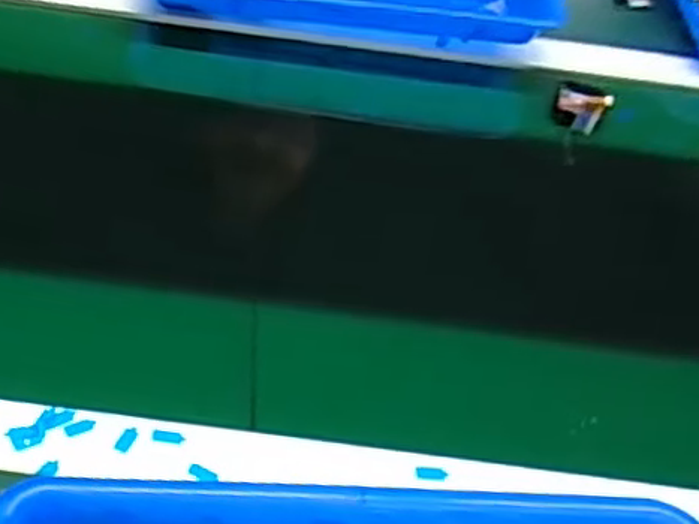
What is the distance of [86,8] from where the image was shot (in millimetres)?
691

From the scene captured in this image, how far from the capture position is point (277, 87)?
2.428 feet

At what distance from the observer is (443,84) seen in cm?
76.4

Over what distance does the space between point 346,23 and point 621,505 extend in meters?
0.447

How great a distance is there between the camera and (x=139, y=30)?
735 mm

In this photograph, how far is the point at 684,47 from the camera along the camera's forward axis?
2.725 ft

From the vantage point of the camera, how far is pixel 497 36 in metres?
0.741

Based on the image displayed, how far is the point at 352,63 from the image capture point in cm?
75.0

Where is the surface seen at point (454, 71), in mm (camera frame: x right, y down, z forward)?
(76, -147, 761)

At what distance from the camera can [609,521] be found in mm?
422

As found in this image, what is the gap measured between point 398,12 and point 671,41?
256 millimetres

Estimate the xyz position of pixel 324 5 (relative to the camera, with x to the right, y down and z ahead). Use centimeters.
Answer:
(-2.6, -19.6, 72.9)

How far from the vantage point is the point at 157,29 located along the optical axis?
0.735m

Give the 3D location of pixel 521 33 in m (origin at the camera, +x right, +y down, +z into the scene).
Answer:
(0.121, -0.167, 0.738)
